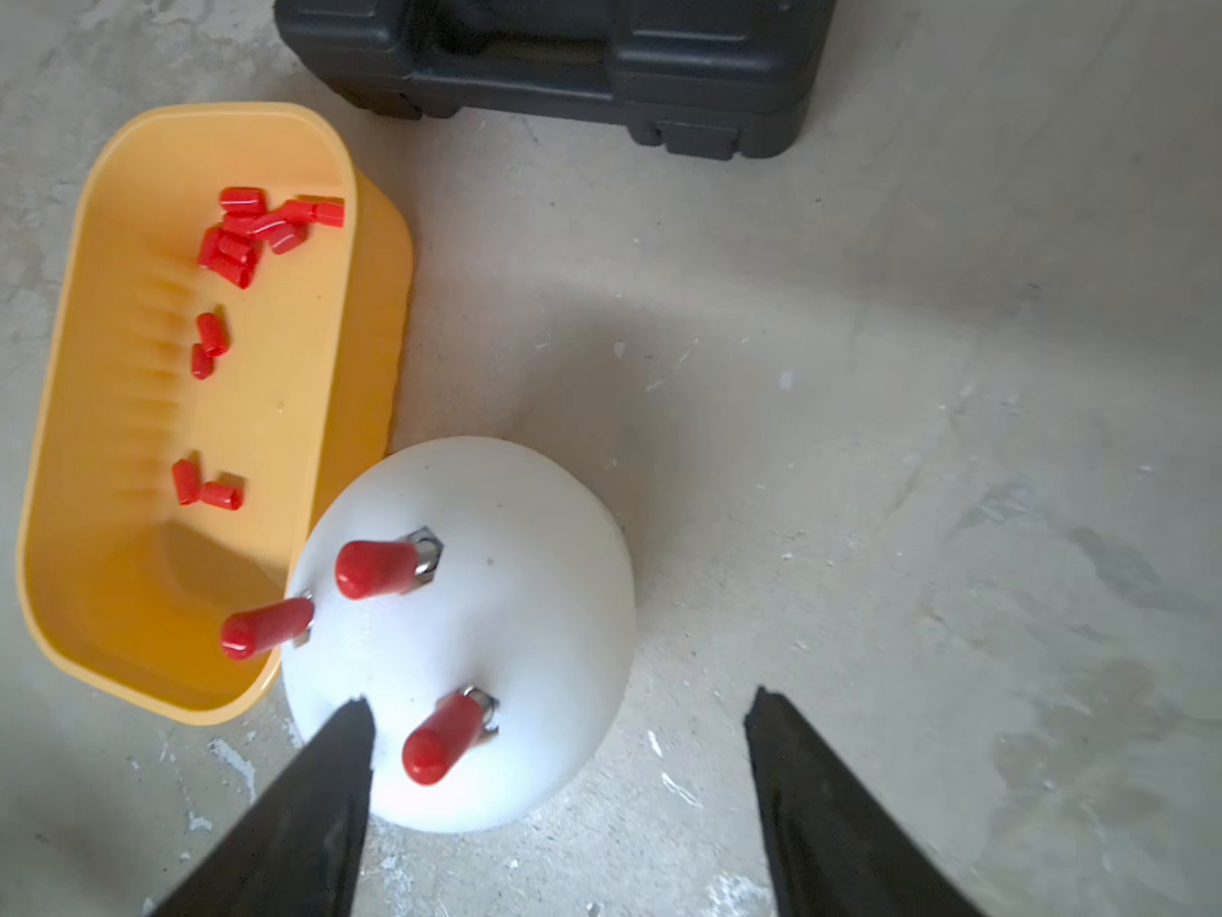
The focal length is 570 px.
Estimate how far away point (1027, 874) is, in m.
0.199
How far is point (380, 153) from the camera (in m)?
0.304
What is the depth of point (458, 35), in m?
0.256
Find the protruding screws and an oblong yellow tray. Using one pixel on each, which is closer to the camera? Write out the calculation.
Protruding screws: at (425, 555), depth ≈ 15.2 cm
Oblong yellow tray: at (54, 429), depth ≈ 27.5 cm
Compare the depths: 15.2 < 27.5
Answer: protruding screws
